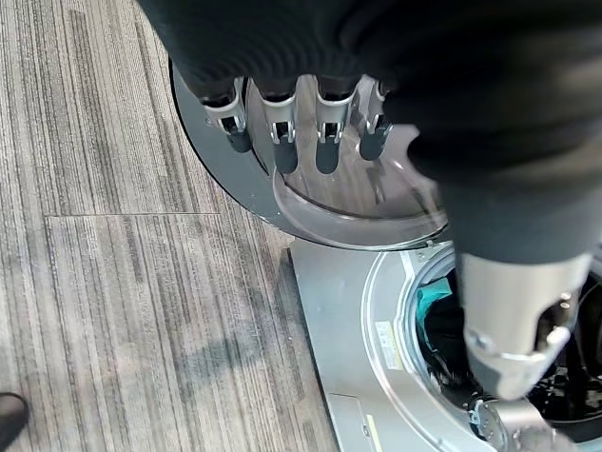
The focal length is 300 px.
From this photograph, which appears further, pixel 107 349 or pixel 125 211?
pixel 125 211

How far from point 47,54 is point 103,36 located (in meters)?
0.138

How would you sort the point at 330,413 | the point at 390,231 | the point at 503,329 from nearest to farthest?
the point at 503,329, the point at 390,231, the point at 330,413

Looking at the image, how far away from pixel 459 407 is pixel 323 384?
11.71 inches

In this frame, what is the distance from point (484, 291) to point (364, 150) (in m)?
0.125

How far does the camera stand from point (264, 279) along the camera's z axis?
730 millimetres

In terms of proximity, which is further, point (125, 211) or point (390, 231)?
point (125, 211)

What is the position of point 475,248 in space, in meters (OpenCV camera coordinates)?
(0.046, 0.006, 0.077)

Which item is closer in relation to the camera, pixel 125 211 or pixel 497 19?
pixel 497 19

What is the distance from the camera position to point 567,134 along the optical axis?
0.054 m

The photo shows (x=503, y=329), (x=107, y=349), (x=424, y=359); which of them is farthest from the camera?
(x=424, y=359)

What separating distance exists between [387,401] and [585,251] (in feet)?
2.008

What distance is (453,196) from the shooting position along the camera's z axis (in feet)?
0.238

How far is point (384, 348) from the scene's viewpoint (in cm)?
57.2

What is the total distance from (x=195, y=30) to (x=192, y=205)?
64.2 centimetres

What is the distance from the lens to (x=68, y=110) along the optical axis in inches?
22.21

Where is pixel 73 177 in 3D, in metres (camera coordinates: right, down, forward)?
(-0.389, -0.082, 0.528)

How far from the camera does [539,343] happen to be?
9.2 centimetres

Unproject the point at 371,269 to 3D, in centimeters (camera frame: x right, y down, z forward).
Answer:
(14.3, 8.9, 59.5)

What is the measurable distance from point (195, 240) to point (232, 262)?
9.6cm

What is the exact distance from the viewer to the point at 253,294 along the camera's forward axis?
2.258ft

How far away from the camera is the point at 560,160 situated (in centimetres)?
5.6

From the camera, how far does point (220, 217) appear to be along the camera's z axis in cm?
70.7
